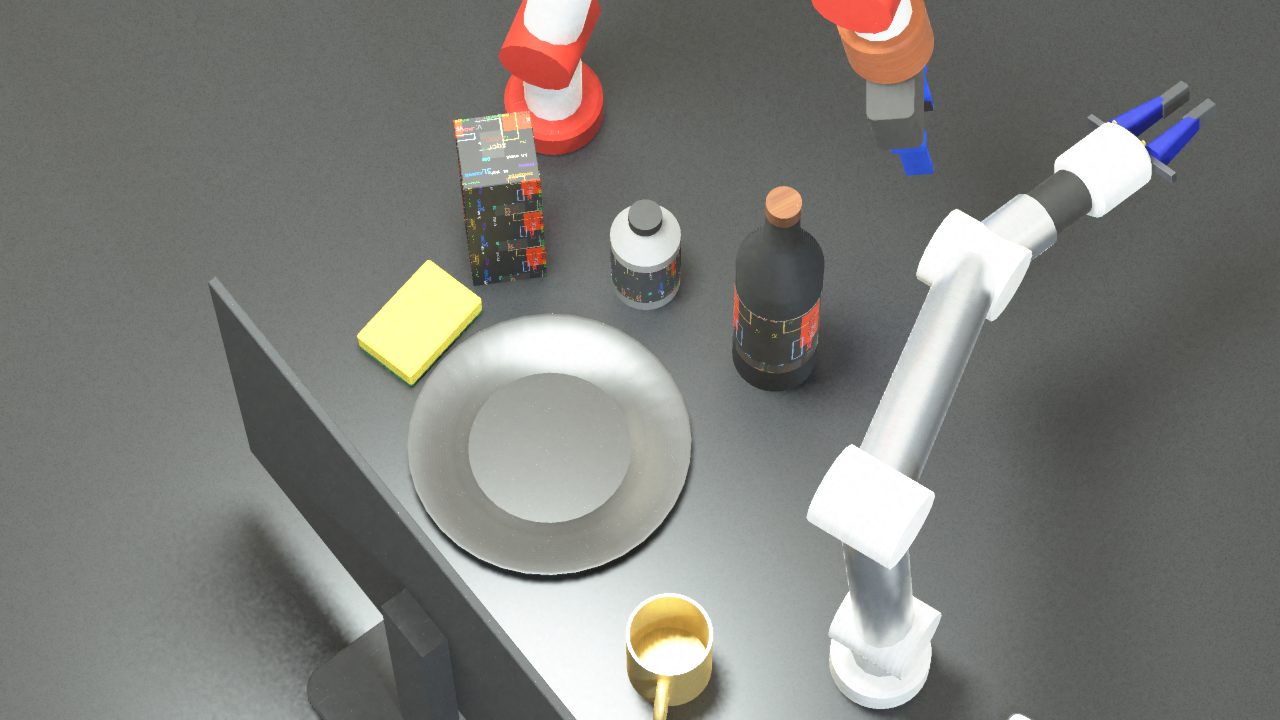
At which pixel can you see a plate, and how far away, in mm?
(549,444), 3385 mm

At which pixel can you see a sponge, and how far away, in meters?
[420,323], 3.409 meters

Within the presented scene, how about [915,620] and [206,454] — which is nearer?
[915,620]

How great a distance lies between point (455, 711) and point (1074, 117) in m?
0.83

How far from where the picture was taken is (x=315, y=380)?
3.42 m

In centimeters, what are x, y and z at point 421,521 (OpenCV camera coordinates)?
(-19.3, 14.2, 335.9)

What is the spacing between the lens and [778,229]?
3165 millimetres

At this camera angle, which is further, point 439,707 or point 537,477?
point 537,477

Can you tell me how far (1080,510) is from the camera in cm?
336.0

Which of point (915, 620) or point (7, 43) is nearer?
point (915, 620)

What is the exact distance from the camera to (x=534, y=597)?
10.923 feet

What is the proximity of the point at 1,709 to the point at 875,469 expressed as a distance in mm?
888

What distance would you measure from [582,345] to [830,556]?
296 mm

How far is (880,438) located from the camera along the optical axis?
2.88 m

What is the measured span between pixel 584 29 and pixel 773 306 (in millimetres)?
321

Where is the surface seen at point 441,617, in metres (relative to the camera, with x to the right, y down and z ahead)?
(-0.156, 0.202, 2.990)

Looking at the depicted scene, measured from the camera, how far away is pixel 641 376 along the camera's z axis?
340.3cm

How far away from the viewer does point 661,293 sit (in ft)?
11.22

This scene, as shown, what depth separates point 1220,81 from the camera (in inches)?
139.21
